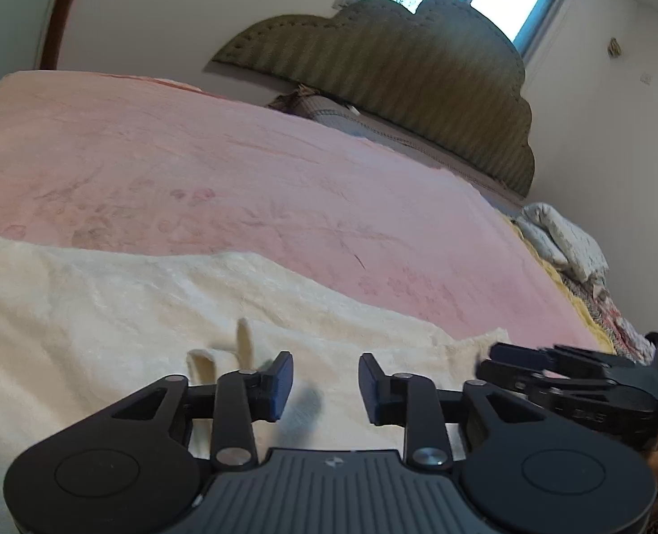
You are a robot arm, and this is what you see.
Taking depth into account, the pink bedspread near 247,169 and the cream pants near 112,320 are 11.7 inches apart.
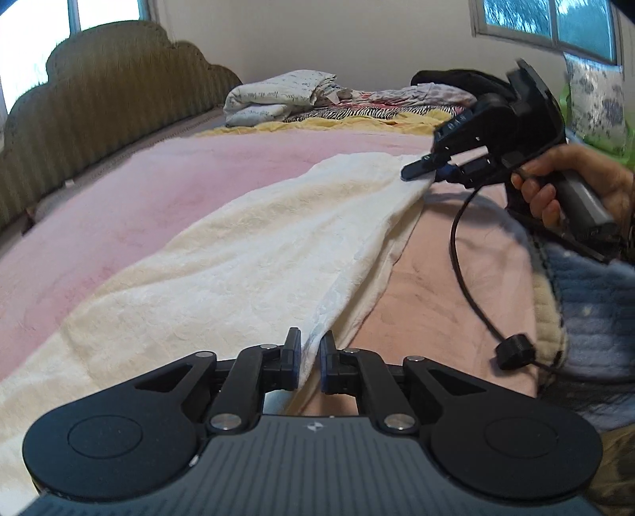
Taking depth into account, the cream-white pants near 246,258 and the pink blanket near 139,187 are 16.2 inches apart.
